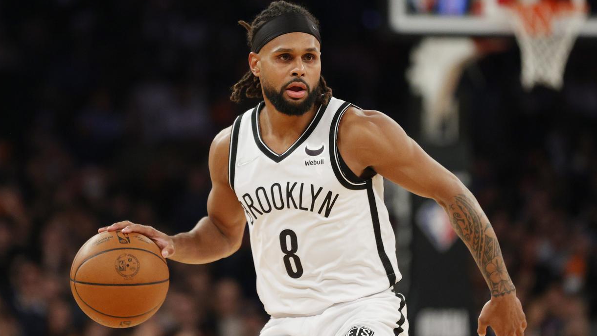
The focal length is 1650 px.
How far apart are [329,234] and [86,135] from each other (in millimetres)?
14195

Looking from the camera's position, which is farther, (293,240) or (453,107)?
(453,107)

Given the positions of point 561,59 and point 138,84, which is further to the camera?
point 138,84

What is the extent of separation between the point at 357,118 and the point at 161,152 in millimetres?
14461

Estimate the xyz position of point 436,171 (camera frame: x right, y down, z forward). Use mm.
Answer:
(646, 17, 7745)

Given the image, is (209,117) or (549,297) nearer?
(549,297)

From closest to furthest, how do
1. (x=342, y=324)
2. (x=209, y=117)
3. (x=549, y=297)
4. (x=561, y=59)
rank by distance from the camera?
(x=342, y=324) < (x=561, y=59) < (x=549, y=297) < (x=209, y=117)

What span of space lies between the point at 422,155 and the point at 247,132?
113cm

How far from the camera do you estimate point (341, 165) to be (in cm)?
780

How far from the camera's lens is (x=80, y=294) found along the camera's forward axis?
8197mm

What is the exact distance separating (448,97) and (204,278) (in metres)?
3.72

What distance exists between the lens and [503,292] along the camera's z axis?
25.2 feet

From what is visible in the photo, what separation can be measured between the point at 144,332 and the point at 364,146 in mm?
8806

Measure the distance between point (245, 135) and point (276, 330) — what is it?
1120 mm

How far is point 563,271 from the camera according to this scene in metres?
21.5

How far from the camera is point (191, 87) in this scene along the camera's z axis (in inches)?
916

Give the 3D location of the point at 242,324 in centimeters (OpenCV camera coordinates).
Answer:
(-61, 171, 1806)

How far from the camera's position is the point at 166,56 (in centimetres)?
2410

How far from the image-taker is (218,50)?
24.8 meters

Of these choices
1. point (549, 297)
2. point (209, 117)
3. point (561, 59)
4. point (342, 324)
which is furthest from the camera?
point (209, 117)

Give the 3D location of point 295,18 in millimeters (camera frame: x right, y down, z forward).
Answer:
(-13, -732, 8086)

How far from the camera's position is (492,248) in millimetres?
7741

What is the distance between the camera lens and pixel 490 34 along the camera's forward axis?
16154 mm
